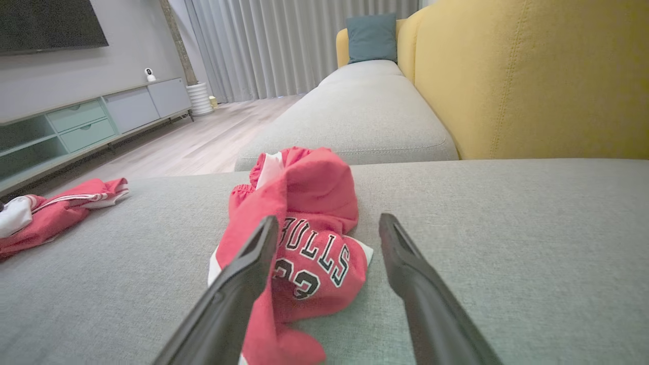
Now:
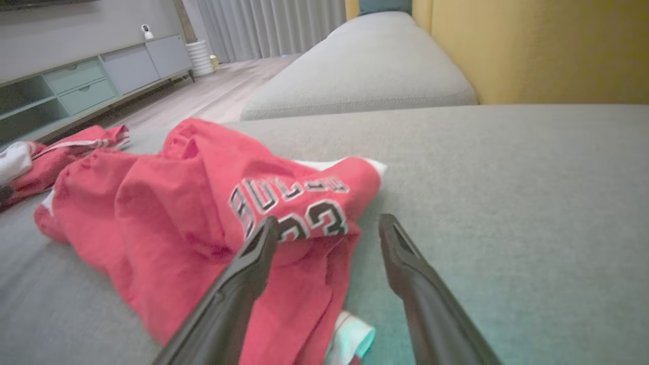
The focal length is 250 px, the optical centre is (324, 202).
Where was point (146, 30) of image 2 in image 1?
[149, 73]
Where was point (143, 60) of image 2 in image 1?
[144, 100]
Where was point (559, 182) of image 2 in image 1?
[520, 248]
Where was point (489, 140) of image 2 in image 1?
[459, 202]
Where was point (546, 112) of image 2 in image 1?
[513, 171]
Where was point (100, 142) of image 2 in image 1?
[99, 195]
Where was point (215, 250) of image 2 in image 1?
hidden
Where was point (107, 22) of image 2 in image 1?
[112, 66]
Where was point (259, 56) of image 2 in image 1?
[256, 97]
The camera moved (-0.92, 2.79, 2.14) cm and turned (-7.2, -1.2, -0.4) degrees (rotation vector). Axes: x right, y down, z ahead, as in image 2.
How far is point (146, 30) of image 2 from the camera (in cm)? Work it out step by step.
Same point in image 1: (149, 73)
Lens distortion: too large to triangulate
Estimated depth ≈ 248.0 cm
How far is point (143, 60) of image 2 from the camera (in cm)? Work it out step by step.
Same point in image 1: (144, 100)
Lens distortion: small
Corrected for the turn = (144, 100) rotated by (7.2, 1.2, 0.4) degrees = (142, 62)
Shift in y = 62 - 60 = 2 px, too small to triangulate
Estimated depth ≈ 220.3 cm
